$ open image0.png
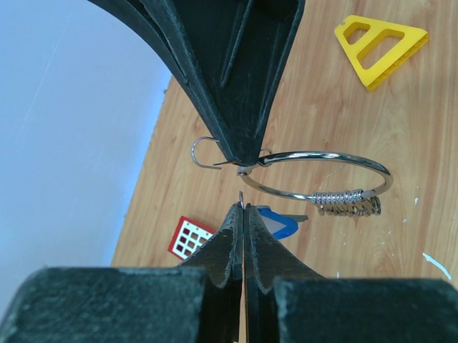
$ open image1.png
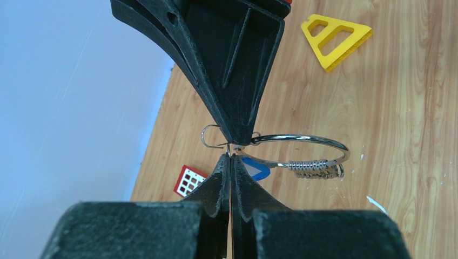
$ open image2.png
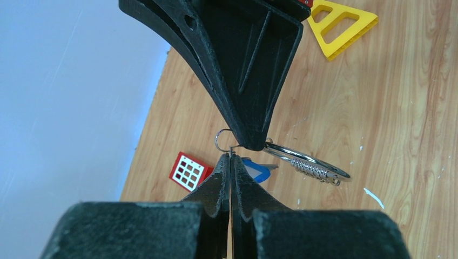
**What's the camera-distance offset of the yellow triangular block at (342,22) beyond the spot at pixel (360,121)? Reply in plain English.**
Relative to the spot at pixel (360,121), the yellow triangular block at (342,22) is further back by 6.3 centimeters.

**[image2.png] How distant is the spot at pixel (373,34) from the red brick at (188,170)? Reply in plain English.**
Taking depth into account, the red brick at (188,170) and the spot at pixel (373,34) are 41.8 centimeters apart.

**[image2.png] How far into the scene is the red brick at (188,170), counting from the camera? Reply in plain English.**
Measured from the camera, the red brick at (188,170) is 48.6 centimeters away.

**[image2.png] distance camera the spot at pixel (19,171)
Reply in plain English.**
From the lens, the spot at pixel (19,171) is about 49.5 centimeters away.

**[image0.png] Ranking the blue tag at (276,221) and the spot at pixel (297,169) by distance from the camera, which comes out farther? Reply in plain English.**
From the camera's viewpoint, the farther of the blue tag at (276,221) and the spot at pixel (297,169) is the spot at pixel (297,169).

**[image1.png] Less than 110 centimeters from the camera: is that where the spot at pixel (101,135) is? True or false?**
true

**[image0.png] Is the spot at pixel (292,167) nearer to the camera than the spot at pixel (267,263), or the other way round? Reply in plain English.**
Of the spot at pixel (267,263) and the spot at pixel (292,167), the lower depth value goes to the spot at pixel (267,263).

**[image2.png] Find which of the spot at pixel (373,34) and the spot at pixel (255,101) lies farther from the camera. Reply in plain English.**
For the spot at pixel (373,34) versus the spot at pixel (255,101), the deeper object is the spot at pixel (373,34).

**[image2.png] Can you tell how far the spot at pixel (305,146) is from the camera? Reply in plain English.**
The camera is separated from the spot at pixel (305,146) by 39.3 centimeters.

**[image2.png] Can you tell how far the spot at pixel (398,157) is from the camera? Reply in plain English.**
The estimated depth of the spot at pixel (398,157) from the camera is 31.5 centimeters.

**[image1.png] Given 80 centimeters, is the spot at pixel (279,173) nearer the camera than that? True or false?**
true

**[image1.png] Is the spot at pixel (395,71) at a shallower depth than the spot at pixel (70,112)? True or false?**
true

